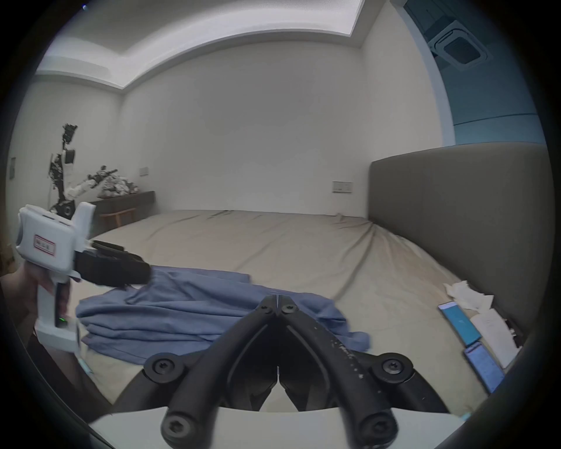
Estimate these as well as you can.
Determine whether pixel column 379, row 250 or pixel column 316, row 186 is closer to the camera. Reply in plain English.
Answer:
Pixel column 379, row 250.
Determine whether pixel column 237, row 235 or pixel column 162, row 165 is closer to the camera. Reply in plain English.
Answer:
Pixel column 237, row 235.
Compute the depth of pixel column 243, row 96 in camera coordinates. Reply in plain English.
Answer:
Its depth is about 1.2 meters.
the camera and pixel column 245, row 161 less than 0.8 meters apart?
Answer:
No
